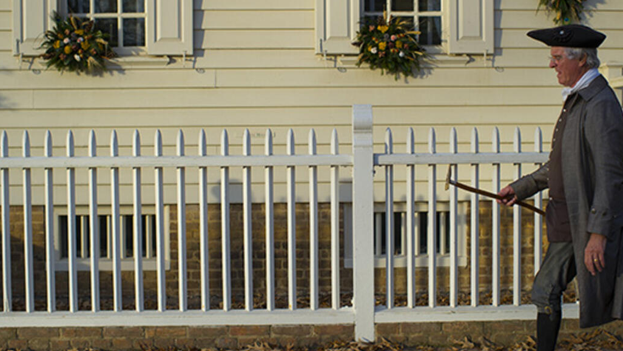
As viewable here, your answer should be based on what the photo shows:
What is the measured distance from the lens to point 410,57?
7403mm

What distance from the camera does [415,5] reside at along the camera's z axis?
25.3 ft

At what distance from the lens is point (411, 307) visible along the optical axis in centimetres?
546

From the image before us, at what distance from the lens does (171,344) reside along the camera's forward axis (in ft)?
18.0

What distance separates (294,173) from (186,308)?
114 centimetres

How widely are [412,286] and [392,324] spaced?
0.93 feet

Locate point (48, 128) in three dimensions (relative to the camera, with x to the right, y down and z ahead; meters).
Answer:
(-2.38, -0.43, 7.73)

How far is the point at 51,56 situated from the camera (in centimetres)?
753

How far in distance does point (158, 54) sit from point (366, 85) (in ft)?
6.19

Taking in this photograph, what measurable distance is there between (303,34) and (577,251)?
407 centimetres

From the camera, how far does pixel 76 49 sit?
747 cm

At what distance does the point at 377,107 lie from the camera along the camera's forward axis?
7.60 m

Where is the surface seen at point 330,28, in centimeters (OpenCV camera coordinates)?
(18, -133, 753)

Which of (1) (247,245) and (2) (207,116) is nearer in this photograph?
(1) (247,245)

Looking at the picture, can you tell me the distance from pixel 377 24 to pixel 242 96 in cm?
138

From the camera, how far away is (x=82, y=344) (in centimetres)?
554

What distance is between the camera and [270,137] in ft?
18.4

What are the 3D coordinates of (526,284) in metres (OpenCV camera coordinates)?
(1.94, 0.98, 7.47)

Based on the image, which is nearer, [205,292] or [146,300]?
[205,292]

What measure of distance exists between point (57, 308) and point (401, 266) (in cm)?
294

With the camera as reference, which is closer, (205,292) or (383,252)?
(205,292)
